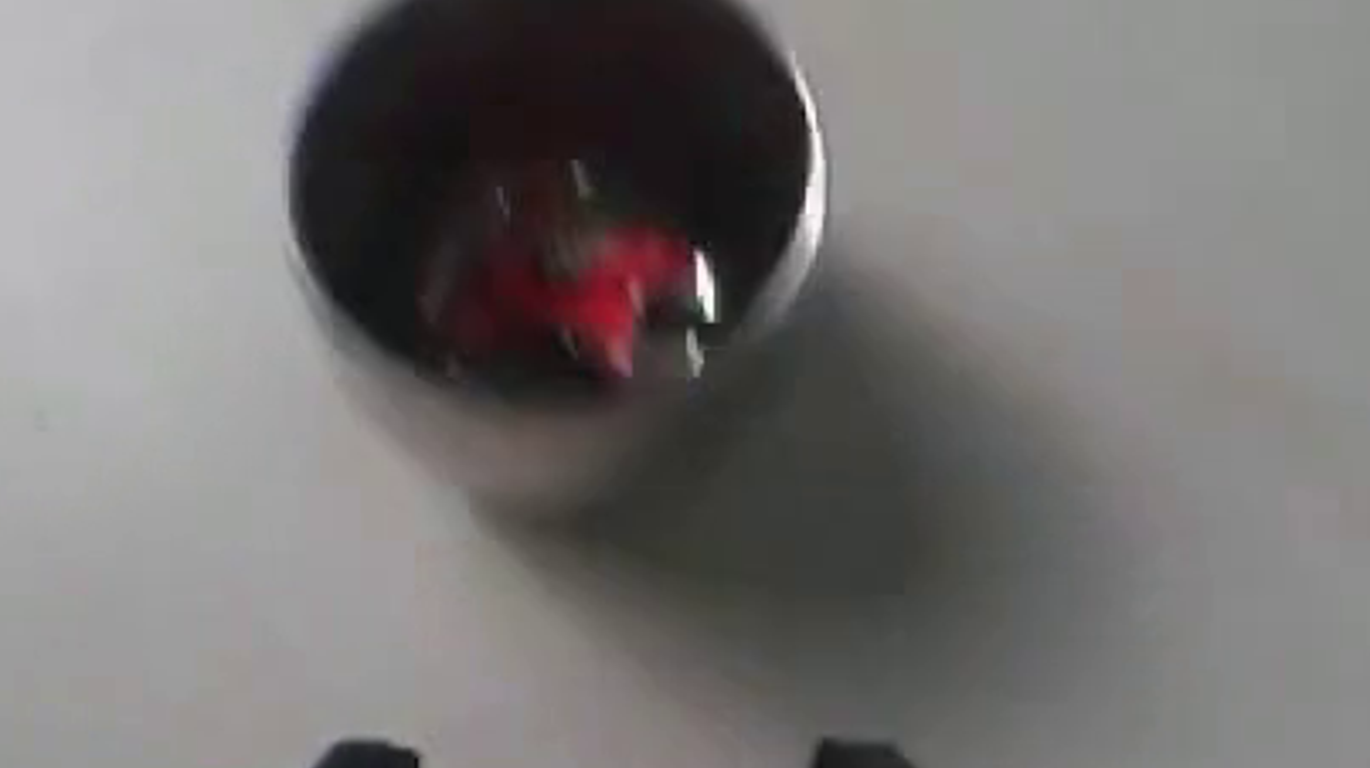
**Question:** Check whether the cup at (576,59) measures more than 120 mm from side to side. Write 1 for yes and 0 for no.
**Answer:** 0

**Question:** Where along the depth axis is the cup at (576,59), counting from the camera, in millimeters? No need to be exact.
**Answer:** 226

